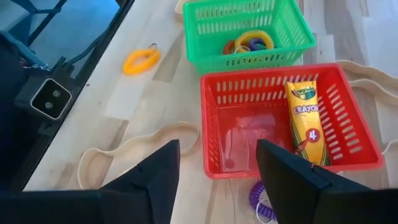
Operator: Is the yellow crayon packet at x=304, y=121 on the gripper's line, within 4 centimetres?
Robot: No
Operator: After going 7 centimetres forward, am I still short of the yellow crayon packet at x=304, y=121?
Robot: Yes
